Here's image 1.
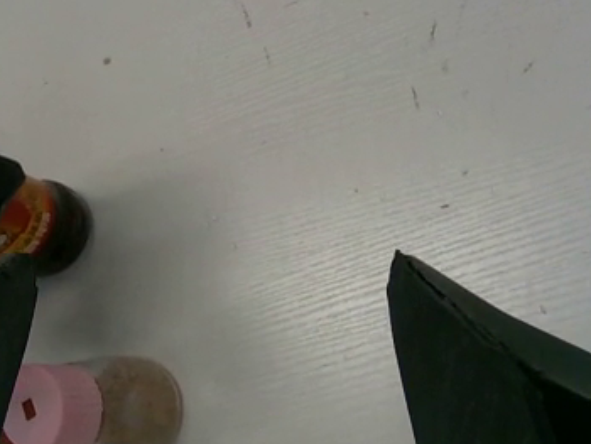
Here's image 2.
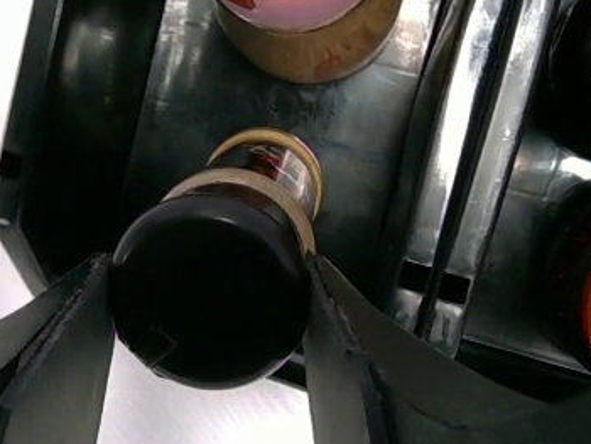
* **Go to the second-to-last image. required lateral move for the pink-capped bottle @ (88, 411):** Left
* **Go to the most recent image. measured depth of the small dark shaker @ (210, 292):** 12.8 centimetres
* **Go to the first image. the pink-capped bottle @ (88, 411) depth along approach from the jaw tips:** 4.0 centimetres
